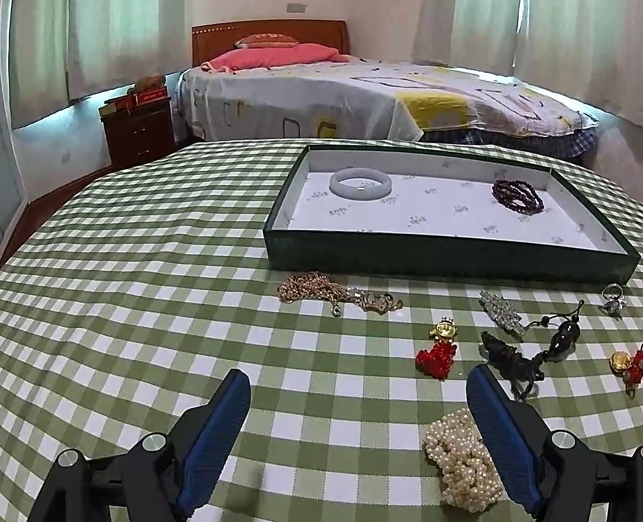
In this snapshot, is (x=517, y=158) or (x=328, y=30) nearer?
(x=517, y=158)

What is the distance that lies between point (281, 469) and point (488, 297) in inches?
6.75

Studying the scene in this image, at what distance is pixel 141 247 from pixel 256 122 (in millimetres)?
958

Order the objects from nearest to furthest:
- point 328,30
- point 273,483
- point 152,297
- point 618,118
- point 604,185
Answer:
point 273,483
point 152,297
point 604,185
point 618,118
point 328,30

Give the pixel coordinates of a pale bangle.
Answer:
(360, 183)

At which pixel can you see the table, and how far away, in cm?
[135, 269], 26.5 cm

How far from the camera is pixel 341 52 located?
2.587 m

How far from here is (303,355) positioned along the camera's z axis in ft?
0.622

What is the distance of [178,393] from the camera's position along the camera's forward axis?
0.168 m

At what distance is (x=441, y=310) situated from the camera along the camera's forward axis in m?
0.214

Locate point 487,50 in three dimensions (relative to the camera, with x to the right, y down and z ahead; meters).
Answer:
(0.919, -1.273, 1.518)

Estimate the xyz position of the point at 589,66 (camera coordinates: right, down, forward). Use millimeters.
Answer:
(1269, -1018, 1054)

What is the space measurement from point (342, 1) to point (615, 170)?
2566mm

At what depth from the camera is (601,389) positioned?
145 millimetres

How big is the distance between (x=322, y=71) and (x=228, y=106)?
0.427m

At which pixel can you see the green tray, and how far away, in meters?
[442, 259], 0.231 meters

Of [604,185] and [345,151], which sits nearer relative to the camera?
[345,151]

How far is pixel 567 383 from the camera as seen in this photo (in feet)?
0.507

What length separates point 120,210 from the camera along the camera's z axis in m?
0.373

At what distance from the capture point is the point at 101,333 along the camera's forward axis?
20.4 centimetres
